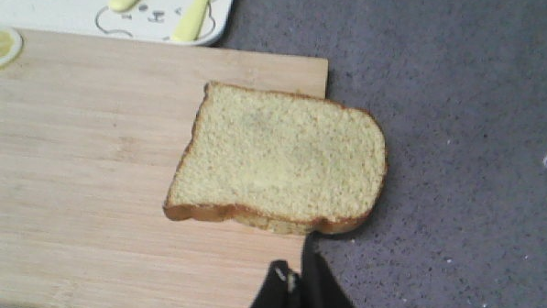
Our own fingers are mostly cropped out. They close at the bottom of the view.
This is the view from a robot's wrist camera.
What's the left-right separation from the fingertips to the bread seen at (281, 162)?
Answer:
0.010 metres to the left
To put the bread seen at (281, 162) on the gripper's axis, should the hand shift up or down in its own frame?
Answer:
down
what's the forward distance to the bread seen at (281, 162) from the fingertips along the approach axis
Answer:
about 0.199 metres
